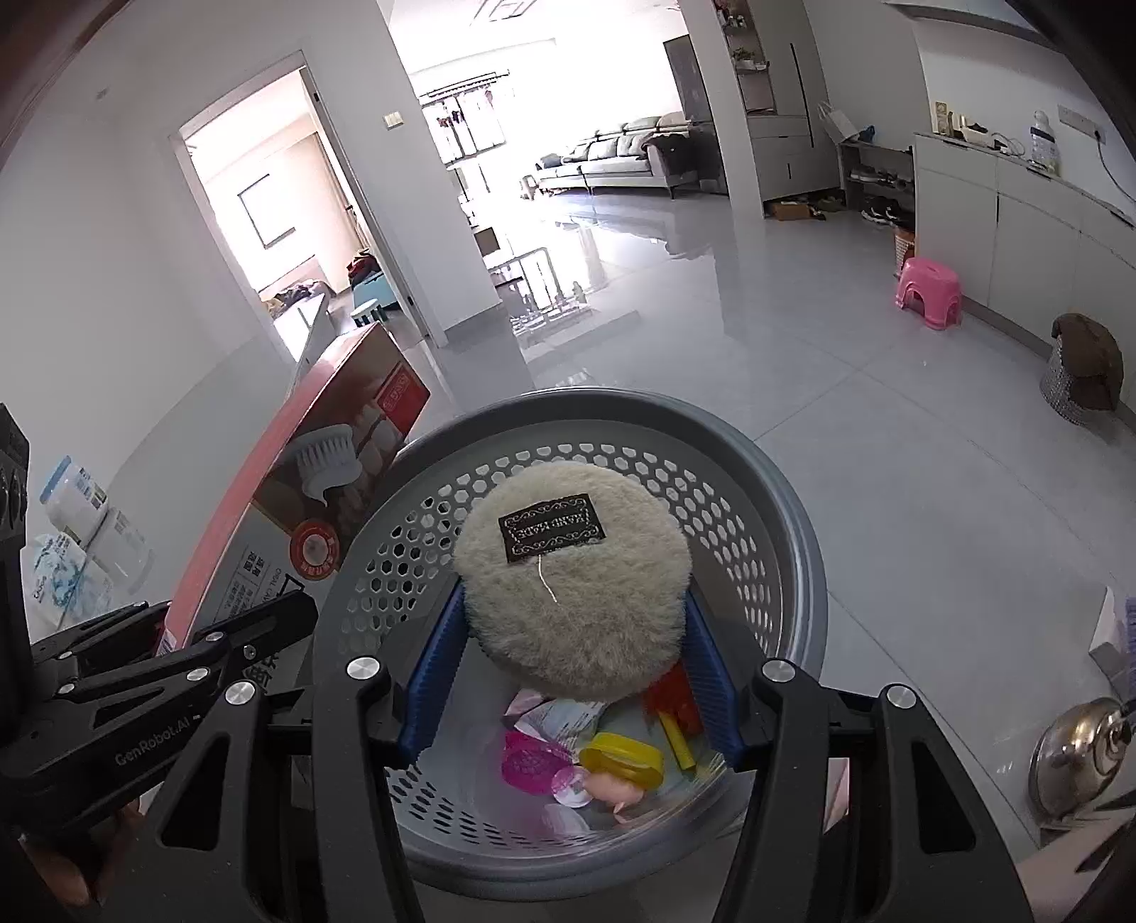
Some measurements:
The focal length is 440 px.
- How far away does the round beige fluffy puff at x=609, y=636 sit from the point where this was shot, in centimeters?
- Around 9.6 centimeters
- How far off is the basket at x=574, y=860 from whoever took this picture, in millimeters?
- Around 95 millimeters
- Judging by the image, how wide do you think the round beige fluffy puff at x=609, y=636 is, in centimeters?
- Around 5.8 centimeters
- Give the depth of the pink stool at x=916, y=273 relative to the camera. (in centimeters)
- Around 123.2 centimeters
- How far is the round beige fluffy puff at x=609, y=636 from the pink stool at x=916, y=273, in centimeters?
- Around 205.3 centimeters
